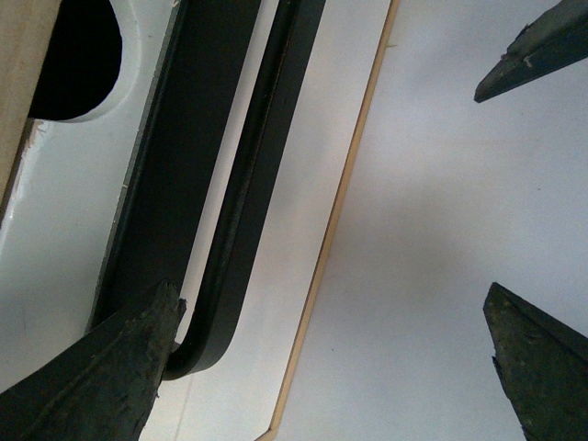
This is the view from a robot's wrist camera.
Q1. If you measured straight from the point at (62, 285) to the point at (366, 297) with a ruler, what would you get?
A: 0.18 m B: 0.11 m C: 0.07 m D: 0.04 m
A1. A

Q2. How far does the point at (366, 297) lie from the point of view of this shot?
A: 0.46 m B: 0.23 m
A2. B

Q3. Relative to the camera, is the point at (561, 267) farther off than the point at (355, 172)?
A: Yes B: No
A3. B

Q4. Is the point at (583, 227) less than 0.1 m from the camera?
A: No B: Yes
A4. A

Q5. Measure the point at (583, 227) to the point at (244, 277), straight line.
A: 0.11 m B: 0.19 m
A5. B

